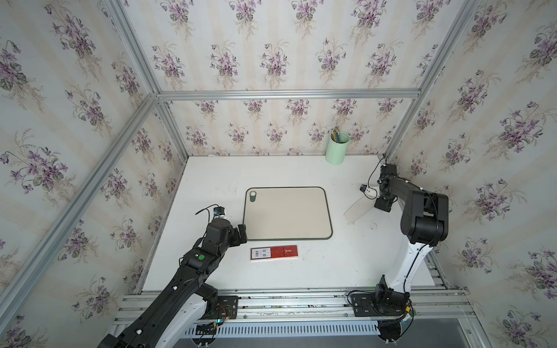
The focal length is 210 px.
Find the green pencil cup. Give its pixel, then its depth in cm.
(335, 153), 114.4 cm
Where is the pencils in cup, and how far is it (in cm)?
(335, 135), 111.0 cm
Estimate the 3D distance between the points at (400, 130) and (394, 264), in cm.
76.5
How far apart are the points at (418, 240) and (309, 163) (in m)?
0.728
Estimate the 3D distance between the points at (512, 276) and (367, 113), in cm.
80.8
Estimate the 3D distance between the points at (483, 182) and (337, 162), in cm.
61.3
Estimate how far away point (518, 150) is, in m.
0.628
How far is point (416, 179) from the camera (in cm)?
105.5
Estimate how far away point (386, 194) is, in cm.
84.4
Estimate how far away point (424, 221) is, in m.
0.552
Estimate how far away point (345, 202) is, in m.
1.024
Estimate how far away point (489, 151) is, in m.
0.709
